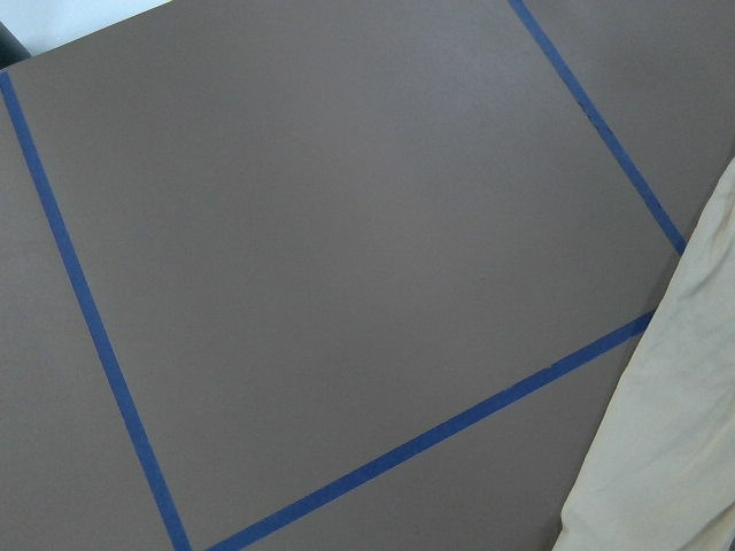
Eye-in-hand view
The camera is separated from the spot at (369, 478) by 0.349 m.
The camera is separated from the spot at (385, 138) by 0.409 m.
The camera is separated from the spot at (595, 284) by 0.383 m.
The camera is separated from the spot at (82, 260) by 0.382 m.
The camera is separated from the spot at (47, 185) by 0.395 m.
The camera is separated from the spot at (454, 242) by 0.389 m.
